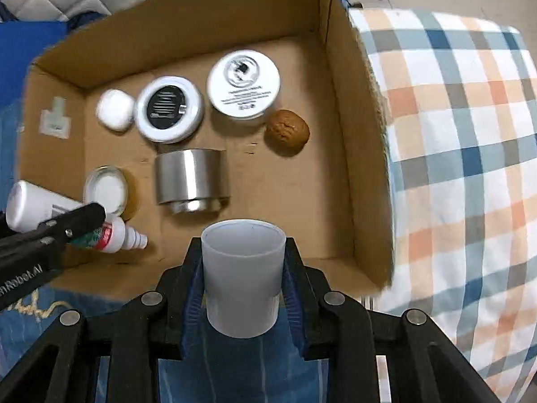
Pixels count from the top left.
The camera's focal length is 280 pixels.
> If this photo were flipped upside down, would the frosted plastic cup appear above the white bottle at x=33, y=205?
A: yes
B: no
A
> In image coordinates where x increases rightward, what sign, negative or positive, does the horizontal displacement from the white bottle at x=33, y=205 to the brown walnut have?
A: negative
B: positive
B
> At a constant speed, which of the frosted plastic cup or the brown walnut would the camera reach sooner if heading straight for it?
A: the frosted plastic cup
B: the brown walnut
A
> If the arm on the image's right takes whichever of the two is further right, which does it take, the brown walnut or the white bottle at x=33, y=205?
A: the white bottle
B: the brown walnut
B
